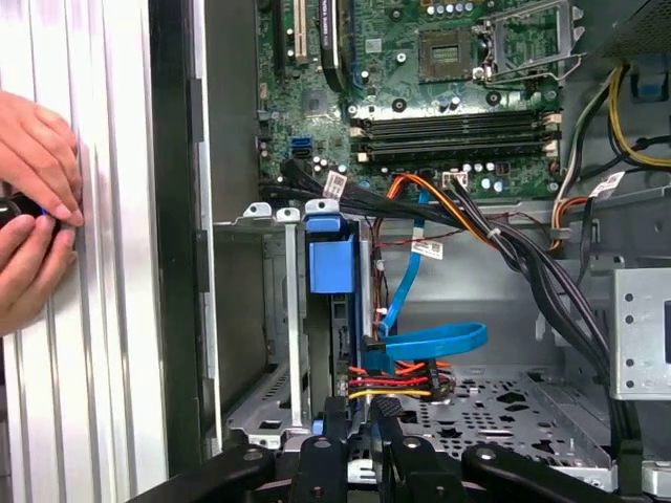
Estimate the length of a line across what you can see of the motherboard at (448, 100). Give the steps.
True size ≈ 24.6 cm
Opposite edges: (259, 100), (561, 100)
Apparent size = 561 − 259 = 302 px
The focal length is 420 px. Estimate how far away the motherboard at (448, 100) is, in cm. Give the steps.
Distance = focal length × true size / apparent size = 420 × 24.6 / 302 = 34.2 cm
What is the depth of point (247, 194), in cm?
32.2
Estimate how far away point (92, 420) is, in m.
0.414
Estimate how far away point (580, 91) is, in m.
0.331
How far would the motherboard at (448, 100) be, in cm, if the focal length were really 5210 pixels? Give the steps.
Distance = focal length × true size / apparent size = 5210 × 24.6 / 302 = 424.4 cm
